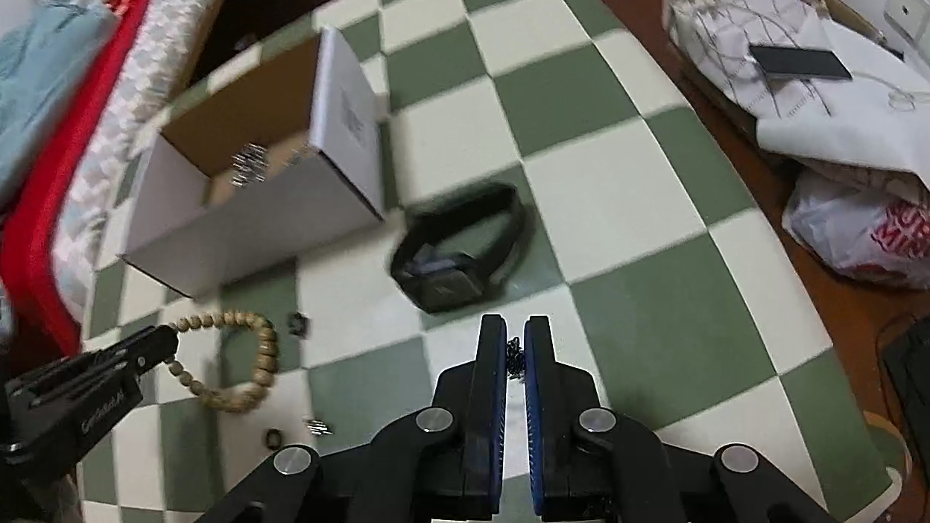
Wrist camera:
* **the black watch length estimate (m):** 0.076
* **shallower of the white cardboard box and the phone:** white cardboard box
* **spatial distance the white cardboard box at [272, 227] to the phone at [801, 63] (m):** 0.665
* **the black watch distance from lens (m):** 0.206
